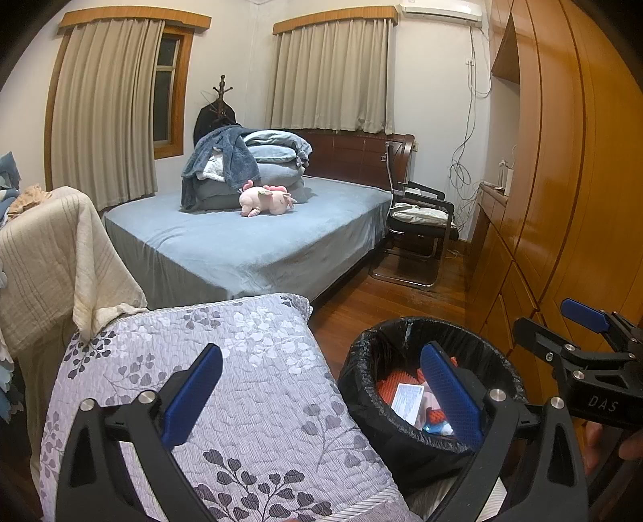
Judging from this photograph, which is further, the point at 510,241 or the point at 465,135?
the point at 465,135

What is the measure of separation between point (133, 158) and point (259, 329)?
7.897 ft

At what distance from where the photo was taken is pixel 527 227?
63.1 cm

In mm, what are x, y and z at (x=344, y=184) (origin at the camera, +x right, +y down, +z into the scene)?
(218, -842, 2219)

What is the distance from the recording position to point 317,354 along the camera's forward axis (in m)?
0.433

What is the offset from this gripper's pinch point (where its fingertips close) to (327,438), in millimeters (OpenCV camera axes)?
(9, 194, 156)

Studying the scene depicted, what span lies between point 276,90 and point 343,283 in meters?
2.441

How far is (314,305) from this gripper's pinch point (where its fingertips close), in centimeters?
123.7

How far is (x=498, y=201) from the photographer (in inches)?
43.64

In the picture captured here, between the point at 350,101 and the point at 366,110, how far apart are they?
189mm

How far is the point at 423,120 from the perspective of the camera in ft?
6.198

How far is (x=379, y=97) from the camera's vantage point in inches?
74.68

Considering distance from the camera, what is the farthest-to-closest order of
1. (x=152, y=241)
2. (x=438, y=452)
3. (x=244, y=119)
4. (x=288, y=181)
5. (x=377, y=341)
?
1. (x=244, y=119)
2. (x=288, y=181)
3. (x=152, y=241)
4. (x=377, y=341)
5. (x=438, y=452)

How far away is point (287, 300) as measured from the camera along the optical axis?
56.1 cm

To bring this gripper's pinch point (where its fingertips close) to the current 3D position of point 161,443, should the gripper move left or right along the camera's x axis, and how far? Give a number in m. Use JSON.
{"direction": "left", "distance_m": 0.045}

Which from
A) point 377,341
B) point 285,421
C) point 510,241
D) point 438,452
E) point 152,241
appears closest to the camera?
point 438,452

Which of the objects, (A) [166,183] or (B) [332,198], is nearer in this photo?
(B) [332,198]

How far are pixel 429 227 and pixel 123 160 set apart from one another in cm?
268.4

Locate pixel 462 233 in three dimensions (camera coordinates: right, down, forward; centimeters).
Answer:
(138.2, -39.6, 210.7)

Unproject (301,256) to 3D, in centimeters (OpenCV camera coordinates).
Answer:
(-8.2, -6.9, 100.9)

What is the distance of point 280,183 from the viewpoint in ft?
4.658

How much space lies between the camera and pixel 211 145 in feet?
4.035

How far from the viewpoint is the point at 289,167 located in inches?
55.14

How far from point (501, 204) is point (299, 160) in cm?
120.5

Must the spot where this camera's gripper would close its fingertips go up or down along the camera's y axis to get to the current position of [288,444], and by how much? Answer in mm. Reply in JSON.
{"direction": "down", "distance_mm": 199}

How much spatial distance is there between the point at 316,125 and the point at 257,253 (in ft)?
7.021

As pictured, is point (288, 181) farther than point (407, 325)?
Yes
